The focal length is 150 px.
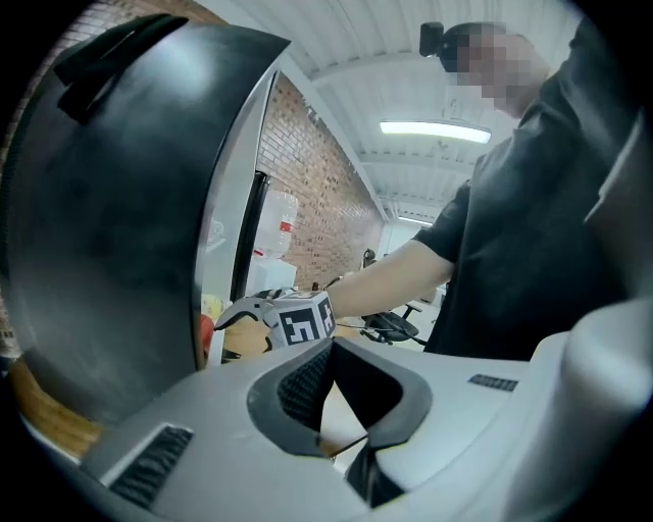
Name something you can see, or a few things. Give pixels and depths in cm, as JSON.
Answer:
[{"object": "ceiling strip light", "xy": [435, 132], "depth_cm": 110.6}]

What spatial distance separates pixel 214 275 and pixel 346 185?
233.5cm

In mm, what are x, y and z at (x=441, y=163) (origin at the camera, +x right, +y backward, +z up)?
(1798, -1891, 1535)

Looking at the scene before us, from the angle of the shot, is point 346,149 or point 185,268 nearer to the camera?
point 185,268

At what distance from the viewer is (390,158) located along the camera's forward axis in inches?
89.22

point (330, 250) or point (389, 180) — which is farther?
point (389, 180)

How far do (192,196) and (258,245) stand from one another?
3.143 ft

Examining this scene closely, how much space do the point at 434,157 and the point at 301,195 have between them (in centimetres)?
222.4

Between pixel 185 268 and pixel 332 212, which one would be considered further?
pixel 332 212

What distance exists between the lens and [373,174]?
2986 millimetres

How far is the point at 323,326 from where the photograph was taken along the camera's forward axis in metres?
0.198

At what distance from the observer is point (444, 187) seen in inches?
99.43

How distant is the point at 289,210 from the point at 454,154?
2605 millimetres

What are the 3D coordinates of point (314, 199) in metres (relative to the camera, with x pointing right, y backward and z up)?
(-0.164, -1.768, 0.725)

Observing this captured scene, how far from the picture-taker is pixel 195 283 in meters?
0.081

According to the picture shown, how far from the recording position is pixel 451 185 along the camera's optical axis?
236.0cm

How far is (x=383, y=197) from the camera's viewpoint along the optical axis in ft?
11.725

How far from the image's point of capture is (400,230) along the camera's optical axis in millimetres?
4125
